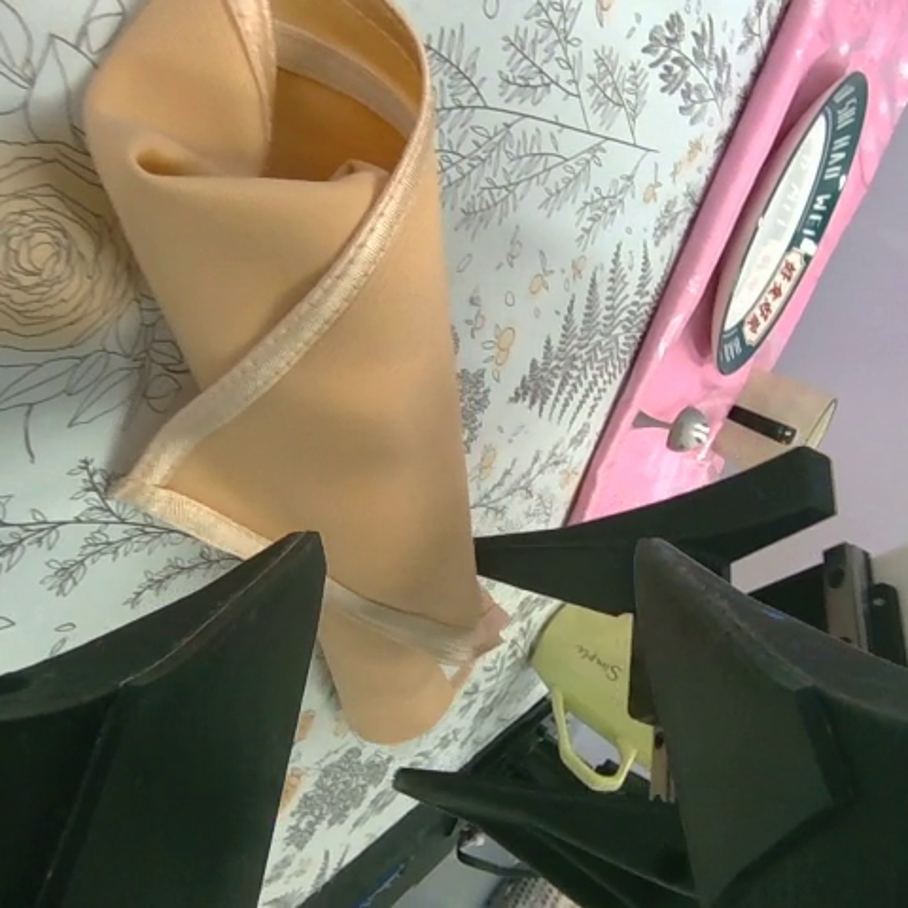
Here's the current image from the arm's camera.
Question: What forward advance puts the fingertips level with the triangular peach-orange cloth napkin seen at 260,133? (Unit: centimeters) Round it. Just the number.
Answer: 5

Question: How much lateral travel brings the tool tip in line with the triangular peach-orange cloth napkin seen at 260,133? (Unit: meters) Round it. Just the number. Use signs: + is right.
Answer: -0.04

